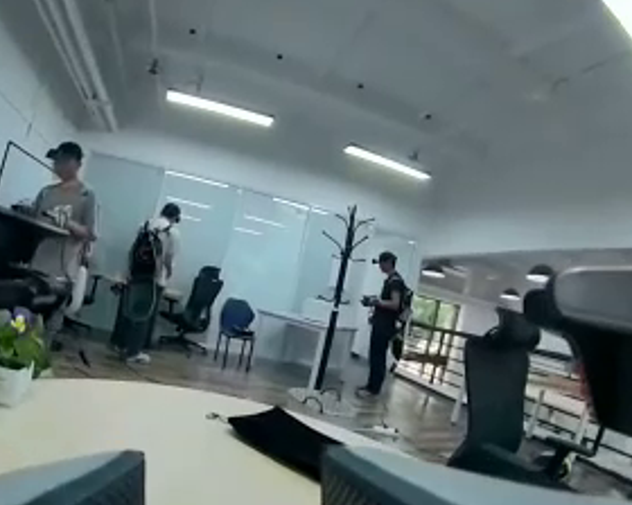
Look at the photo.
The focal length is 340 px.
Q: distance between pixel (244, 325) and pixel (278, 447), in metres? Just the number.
3.522
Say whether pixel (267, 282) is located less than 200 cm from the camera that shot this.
no
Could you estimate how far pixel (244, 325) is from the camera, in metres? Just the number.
3.898
